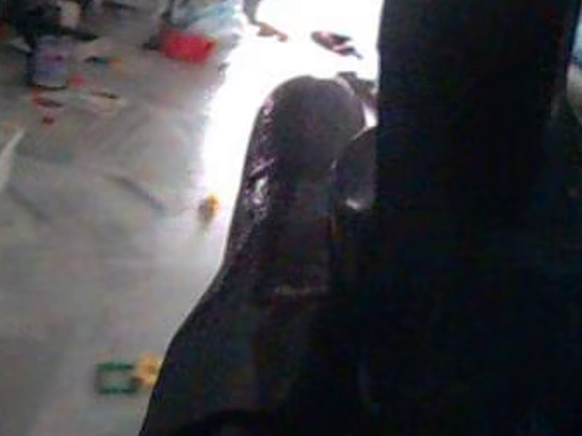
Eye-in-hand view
From the look of it, the spot at pixel column 544, row 336 is 2.2 inches from the camera.
From the spot at pixel column 274, row 187 to the spot at pixel column 316, row 260 it is 0.5 inches.
The scene depth at the spot at pixel column 536, row 407 is 2.4 inches.
The camera is separated from the spot at pixel column 305, row 139 by 3.4 inches.
Measured from the camera, the spot at pixel column 302, row 156 is 3.2 inches away.
